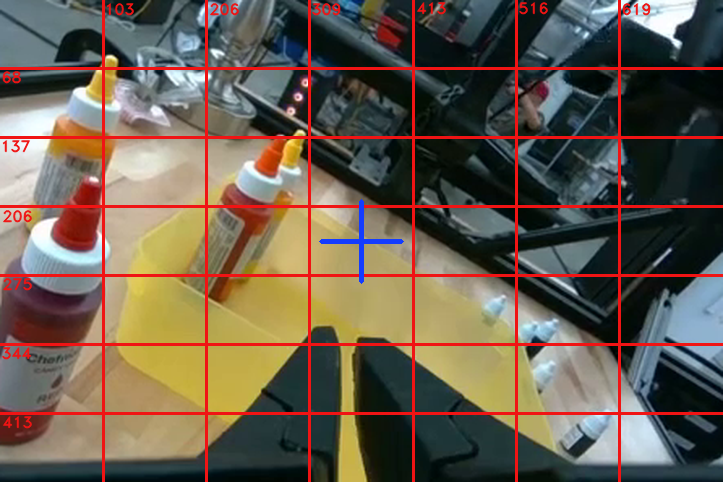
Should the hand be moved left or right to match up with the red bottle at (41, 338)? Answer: left
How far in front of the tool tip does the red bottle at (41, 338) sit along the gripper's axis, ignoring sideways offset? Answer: ~7.7cm
